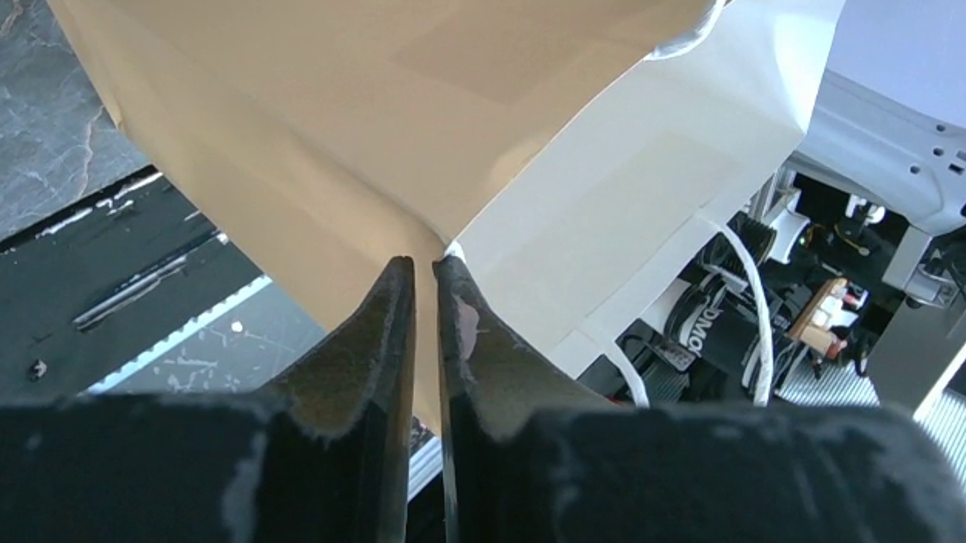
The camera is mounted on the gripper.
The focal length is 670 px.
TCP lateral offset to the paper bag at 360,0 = Left: 2 cm.
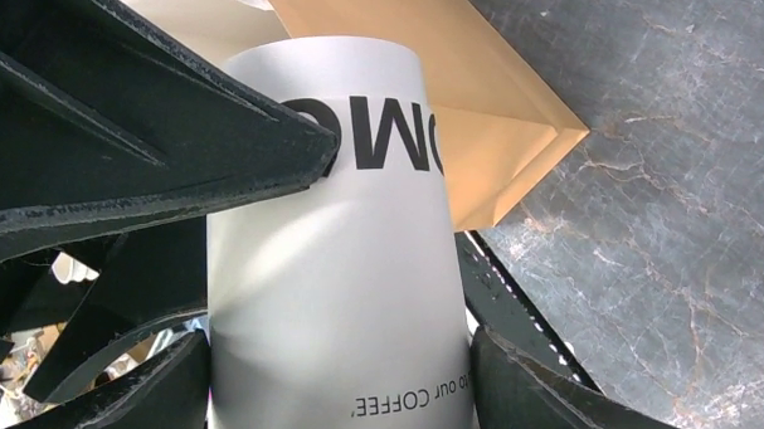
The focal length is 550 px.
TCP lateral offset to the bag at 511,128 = Right: 11 cm.
